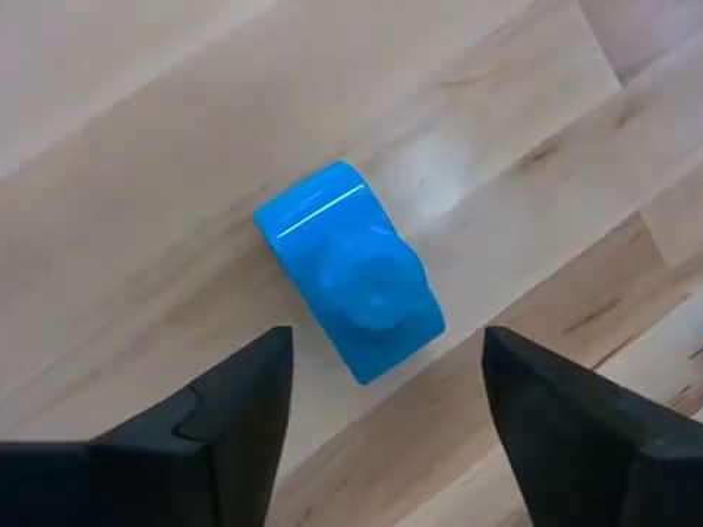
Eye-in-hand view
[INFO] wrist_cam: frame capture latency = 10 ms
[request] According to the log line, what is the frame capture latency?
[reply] The frame capture latency is 10 ms.
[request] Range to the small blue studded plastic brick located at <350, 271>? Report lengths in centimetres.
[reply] 12.4 centimeters
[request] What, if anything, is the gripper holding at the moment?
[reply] Nothing
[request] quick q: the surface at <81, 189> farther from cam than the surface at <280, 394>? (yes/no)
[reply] yes
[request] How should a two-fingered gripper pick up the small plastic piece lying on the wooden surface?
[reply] Center the open jaws around it, line them up with two opposite sides, and close gently.
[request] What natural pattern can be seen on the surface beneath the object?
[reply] Wood grain with dark streaks
